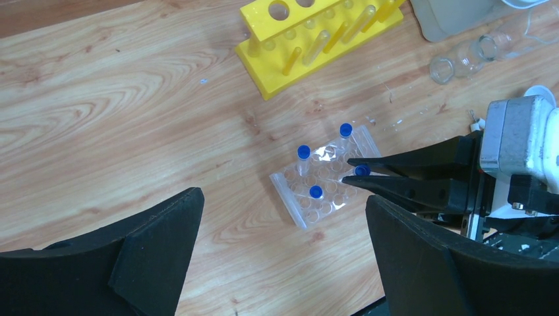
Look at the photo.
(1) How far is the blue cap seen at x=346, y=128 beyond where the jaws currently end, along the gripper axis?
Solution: ~135 mm
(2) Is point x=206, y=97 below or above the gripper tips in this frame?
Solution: above
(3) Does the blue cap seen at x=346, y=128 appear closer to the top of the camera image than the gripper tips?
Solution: yes
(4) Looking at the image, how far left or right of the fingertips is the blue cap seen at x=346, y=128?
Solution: right 62 mm
